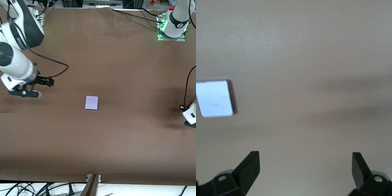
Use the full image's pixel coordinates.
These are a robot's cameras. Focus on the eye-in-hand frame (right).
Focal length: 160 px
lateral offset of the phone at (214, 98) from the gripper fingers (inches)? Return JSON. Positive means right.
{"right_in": -9.3}
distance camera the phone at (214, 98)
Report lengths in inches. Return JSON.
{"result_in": 14.9}
